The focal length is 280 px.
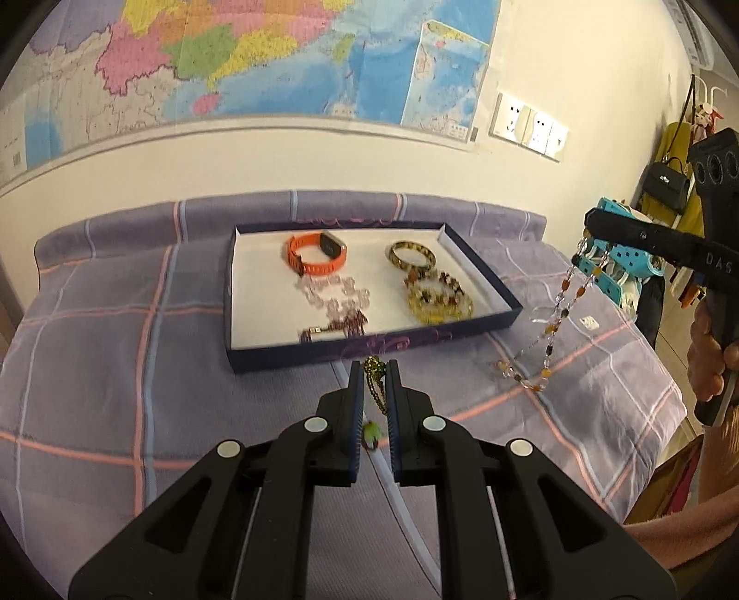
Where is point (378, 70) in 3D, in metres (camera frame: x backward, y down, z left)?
(-0.298, -0.311, -0.009)

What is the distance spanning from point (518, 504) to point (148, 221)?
1.474 ft

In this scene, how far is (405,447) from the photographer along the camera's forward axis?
2.84 inches

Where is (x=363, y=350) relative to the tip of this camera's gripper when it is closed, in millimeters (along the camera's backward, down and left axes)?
(-100, 8, 7)

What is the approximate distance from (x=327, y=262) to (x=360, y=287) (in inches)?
1.73

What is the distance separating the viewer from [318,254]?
0.331 m

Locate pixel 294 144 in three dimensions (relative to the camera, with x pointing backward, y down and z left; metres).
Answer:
(-0.338, -0.209, 0.106)

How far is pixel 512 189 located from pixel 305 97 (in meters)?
0.448

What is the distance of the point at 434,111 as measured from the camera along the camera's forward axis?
0.365m

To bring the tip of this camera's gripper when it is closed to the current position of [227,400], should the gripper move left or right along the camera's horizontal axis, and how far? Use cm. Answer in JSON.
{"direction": "left", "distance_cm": 10.6}

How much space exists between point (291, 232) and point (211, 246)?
4.05 inches

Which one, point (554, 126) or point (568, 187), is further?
point (568, 187)

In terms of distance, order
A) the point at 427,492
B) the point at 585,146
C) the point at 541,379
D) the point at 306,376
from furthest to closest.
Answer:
the point at 585,146
the point at 541,379
the point at 306,376
the point at 427,492

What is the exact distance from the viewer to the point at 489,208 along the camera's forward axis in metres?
0.512

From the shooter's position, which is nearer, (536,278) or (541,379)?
(541,379)

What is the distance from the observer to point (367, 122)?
34.9 cm

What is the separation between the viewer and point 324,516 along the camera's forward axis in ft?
0.440

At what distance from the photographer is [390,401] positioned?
0.092 m

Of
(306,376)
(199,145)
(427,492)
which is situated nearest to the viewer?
(427,492)

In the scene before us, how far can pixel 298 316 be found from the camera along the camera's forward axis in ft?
0.837

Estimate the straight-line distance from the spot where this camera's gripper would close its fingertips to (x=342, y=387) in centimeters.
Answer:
9.3

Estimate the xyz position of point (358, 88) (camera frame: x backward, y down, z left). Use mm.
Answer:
(-310, -284, 18)

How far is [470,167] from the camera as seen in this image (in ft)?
1.500

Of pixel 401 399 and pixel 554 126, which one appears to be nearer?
pixel 401 399

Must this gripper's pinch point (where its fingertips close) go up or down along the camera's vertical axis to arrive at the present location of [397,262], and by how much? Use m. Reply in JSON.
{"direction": "up", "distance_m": 0.077}

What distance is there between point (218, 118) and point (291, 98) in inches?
3.89

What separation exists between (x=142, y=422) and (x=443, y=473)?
0.209 m
